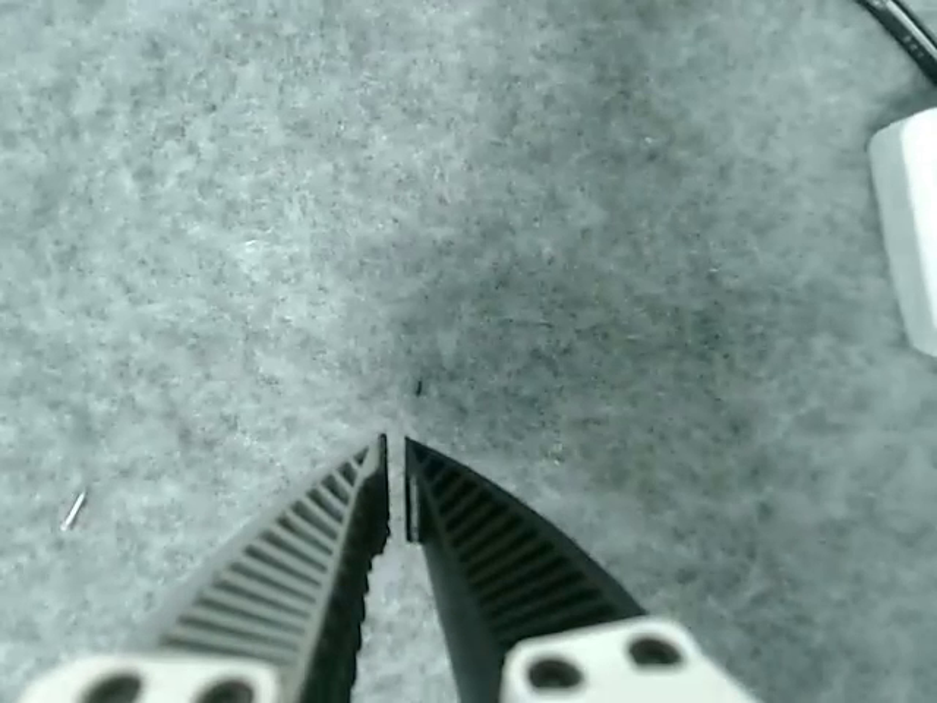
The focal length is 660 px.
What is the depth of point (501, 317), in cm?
14.9
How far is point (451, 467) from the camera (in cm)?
11.6
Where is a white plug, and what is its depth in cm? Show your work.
Location: (902, 150)
Edge pixels: (903, 120), (903, 317)
Size in the image = 317 - 120 = 197 px
Actual size ≈ 4.1 cm
Depth = focal length × actual size / size in the image = 660 × 4.1 / 197 = 13.7 cm
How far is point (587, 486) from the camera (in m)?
0.149
